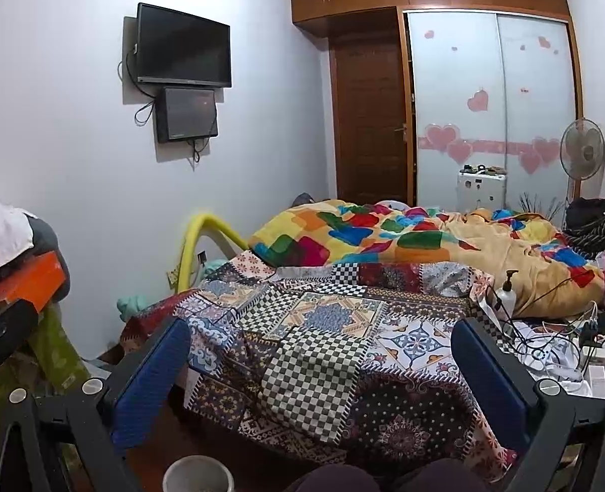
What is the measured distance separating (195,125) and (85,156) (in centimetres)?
64.2

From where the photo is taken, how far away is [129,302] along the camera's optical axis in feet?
3.842

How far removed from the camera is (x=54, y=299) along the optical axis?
914mm

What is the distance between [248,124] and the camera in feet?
6.787

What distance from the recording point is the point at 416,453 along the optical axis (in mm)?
471

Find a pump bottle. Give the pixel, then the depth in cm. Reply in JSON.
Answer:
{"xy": [508, 294], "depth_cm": 71.1}

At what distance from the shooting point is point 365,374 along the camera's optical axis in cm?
58.3

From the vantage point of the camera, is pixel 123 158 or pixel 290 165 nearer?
pixel 123 158

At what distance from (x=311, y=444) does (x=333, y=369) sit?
17.6 centimetres

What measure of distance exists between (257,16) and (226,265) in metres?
2.003

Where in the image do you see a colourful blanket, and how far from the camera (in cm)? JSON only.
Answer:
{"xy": [403, 238], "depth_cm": 101.8}

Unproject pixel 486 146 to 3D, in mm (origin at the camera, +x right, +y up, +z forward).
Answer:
(1466, 786, 2077)

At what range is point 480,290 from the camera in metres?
0.757

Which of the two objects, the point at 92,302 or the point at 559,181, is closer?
the point at 92,302

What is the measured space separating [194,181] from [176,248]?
398mm

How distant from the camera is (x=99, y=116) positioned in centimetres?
108.3

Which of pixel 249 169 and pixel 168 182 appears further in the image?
pixel 249 169

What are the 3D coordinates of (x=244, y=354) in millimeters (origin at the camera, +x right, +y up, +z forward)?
(-135, -252, 685)

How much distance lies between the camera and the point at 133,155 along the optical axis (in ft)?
4.281
